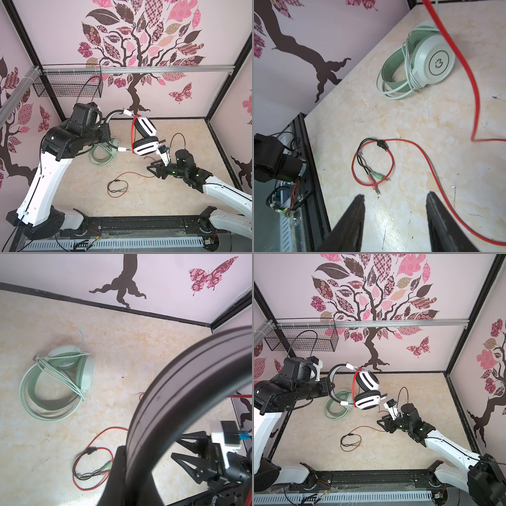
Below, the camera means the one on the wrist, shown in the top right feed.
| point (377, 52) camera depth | 0.587 meters |
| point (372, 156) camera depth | 0.349 meters |
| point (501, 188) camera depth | 0.191 meters |
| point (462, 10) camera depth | 0.424 meters |
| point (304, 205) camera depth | 0.391 meters |
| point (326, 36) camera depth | 0.594 meters |
